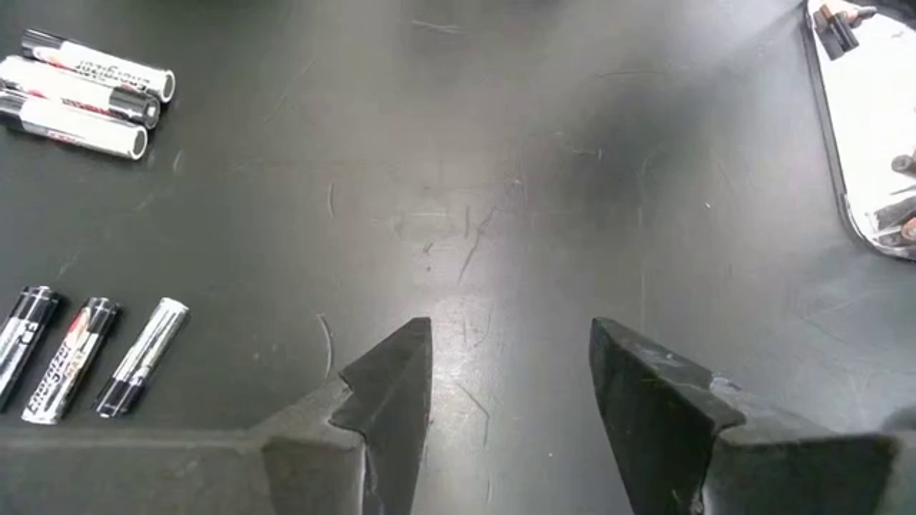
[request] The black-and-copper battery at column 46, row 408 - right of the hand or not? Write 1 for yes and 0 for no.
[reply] 0
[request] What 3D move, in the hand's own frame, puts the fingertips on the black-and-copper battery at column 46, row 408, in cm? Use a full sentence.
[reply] It's 15.2 cm left, 4.6 cm down and 3.2 cm forward in the gripper's frame.
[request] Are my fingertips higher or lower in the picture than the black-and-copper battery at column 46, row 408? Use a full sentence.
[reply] The fingertips are higher in the picture.
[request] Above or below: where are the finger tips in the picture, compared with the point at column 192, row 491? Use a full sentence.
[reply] The finger tips appear above the point at column 192, row 491 in the picture.
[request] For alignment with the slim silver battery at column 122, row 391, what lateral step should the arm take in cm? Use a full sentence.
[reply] The horizontal offset in the image from the tool tip to the slim silver battery at column 122, row 391 is 13.2 cm left.
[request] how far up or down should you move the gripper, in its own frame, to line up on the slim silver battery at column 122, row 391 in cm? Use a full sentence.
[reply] Aligning the fingers with the slim silver battery at column 122, row 391, as seen in the wrist camera, takes a vertical move of 4.6 cm down.
